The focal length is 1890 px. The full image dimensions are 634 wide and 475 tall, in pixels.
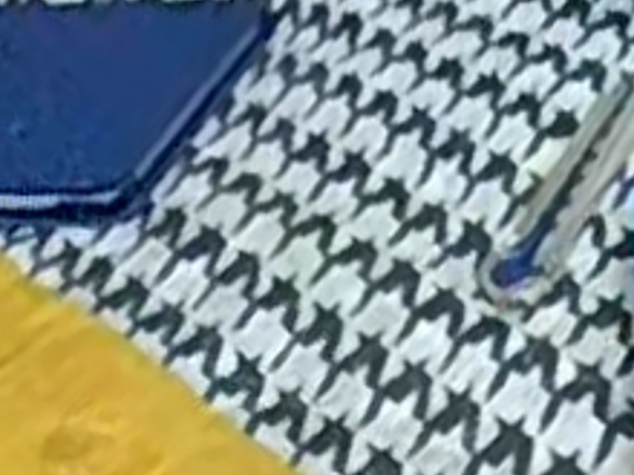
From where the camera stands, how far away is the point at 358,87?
2.453ft

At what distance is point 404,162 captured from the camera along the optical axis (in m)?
0.700

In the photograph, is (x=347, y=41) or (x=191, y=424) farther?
(x=347, y=41)

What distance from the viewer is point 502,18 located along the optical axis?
775mm

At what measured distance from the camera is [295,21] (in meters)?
0.815

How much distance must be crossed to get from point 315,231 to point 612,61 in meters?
0.141

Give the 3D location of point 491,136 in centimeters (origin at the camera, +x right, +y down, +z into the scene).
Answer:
(6.4, -3.7, 69.7)

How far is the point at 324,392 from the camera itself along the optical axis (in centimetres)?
60.0

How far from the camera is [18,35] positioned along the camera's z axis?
2.870 ft

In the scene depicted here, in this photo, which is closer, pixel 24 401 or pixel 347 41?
pixel 24 401

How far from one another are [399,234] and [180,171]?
0.100m

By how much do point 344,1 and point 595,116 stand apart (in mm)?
165

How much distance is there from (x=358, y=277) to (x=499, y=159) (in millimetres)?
78

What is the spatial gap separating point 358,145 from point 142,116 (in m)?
0.102

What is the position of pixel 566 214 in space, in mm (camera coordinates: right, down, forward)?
(86, -8, 649)

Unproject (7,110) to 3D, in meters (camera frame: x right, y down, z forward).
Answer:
(-0.126, -0.052, 0.802)

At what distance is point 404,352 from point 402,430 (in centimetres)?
3.7

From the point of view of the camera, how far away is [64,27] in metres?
0.871

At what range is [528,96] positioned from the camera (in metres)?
0.715

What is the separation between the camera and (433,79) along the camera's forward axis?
29.27 inches
